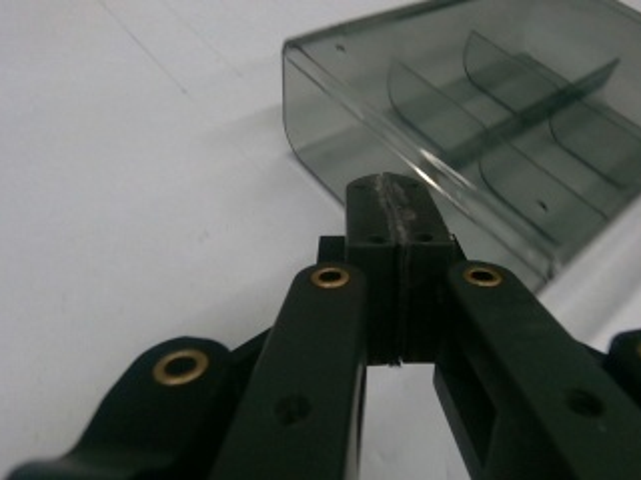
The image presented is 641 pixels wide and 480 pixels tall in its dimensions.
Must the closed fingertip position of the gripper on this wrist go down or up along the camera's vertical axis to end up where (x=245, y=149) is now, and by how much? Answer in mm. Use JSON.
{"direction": "up", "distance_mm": 36}

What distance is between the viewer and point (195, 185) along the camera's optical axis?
18.1 cm

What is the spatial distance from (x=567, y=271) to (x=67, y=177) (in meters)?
0.204

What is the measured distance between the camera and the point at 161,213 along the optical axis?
171 mm

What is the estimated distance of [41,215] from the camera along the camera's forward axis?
0.167 metres

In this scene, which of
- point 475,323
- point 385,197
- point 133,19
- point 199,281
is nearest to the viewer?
point 475,323

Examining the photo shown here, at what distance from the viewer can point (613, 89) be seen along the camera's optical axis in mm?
232

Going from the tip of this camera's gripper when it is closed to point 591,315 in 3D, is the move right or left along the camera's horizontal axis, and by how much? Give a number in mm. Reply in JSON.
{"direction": "right", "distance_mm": 90}

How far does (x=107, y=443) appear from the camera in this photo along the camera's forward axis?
5.1 cm

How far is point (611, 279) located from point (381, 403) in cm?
11.2

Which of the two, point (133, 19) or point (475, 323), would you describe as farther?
point (133, 19)

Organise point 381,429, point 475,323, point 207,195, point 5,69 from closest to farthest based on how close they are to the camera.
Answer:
point 475,323
point 381,429
point 207,195
point 5,69

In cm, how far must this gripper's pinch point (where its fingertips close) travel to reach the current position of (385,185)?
1.0

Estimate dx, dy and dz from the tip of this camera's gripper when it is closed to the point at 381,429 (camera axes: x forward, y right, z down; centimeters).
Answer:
(2.2, 0.4, 6.1)

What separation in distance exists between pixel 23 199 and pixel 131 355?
0.263 feet

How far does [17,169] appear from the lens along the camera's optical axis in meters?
0.179

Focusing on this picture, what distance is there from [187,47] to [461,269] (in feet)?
0.713

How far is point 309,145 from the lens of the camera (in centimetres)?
18.6

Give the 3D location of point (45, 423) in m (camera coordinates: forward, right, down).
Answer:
(0.125, -0.075, 0.050)

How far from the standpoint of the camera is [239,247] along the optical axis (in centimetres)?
16.4

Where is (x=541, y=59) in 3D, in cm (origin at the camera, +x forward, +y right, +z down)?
(25.8, 13.7, -11.3)

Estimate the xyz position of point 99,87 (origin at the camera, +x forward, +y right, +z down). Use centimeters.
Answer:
(21.4, -10.4, -7.2)

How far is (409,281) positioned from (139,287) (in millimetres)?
103

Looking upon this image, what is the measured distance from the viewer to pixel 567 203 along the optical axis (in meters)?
0.188

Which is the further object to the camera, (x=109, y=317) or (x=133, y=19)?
(x=133, y=19)

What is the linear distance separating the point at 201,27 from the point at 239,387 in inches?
9.53

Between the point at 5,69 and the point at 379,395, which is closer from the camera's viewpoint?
the point at 379,395
